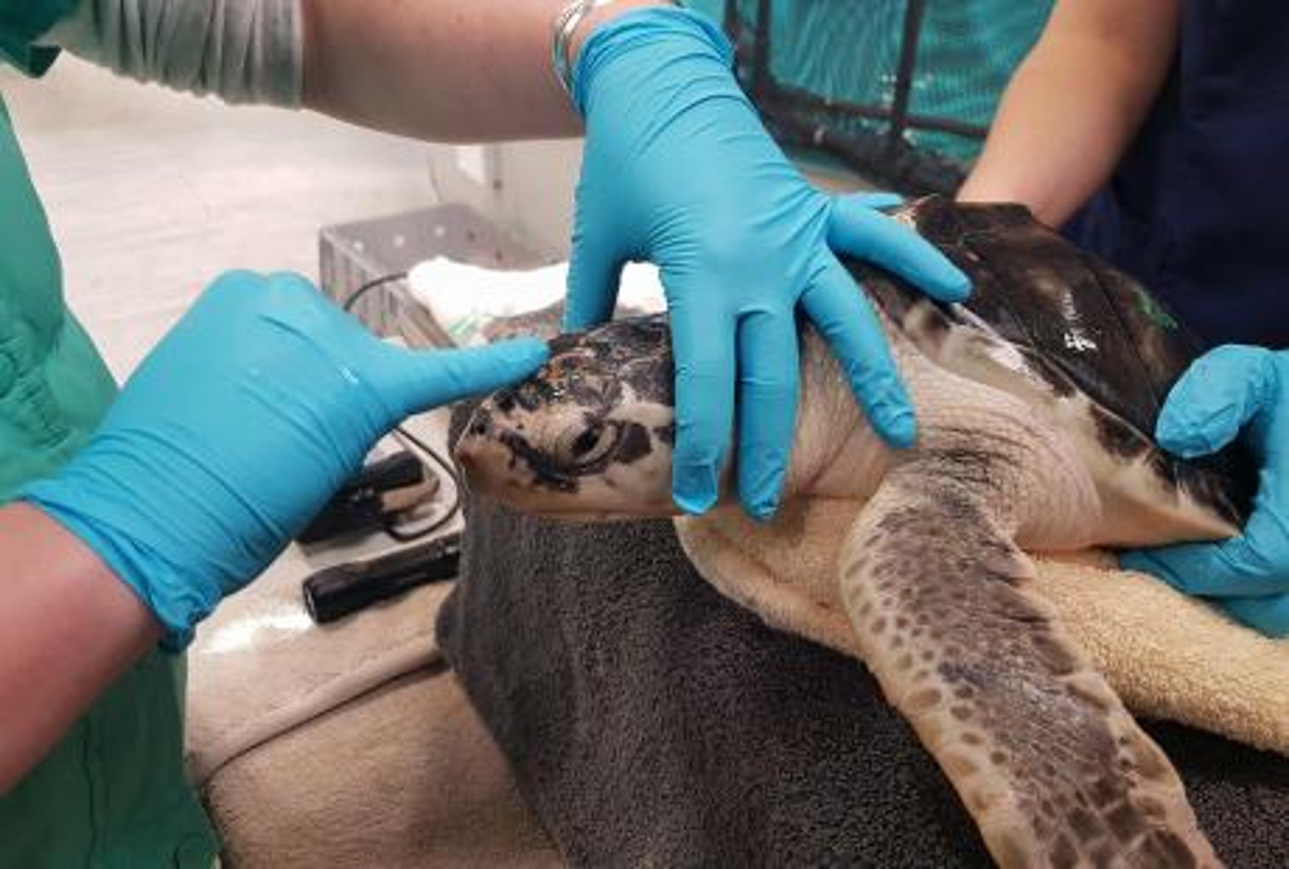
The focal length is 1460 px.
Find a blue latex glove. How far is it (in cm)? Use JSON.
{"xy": [247, 435], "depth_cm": 55.0}
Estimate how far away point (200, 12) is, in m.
0.67
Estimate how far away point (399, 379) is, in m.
0.57
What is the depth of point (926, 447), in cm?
63.9
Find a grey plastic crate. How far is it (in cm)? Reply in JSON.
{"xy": [407, 250], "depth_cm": 134.8}
